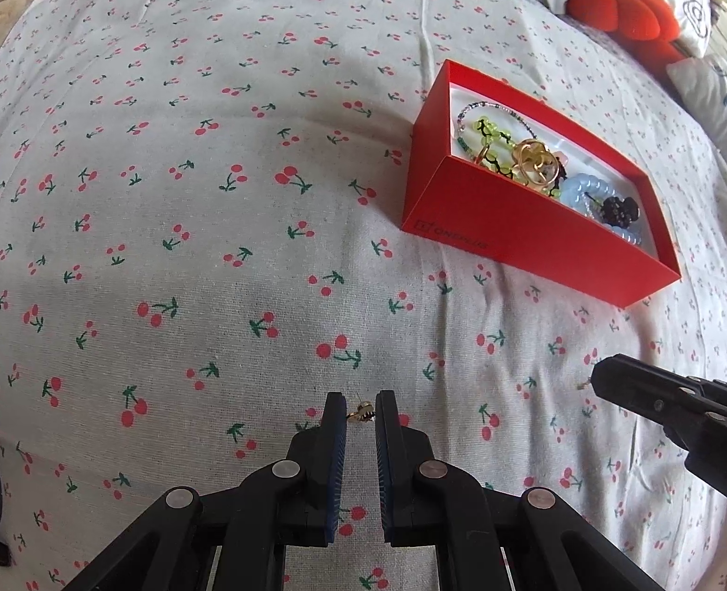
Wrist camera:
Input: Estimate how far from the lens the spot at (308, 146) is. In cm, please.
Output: 17.3
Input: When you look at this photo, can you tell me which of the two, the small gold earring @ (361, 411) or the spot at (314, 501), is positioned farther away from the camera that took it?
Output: small gold earring @ (361, 411)
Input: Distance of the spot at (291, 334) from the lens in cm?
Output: 13.9
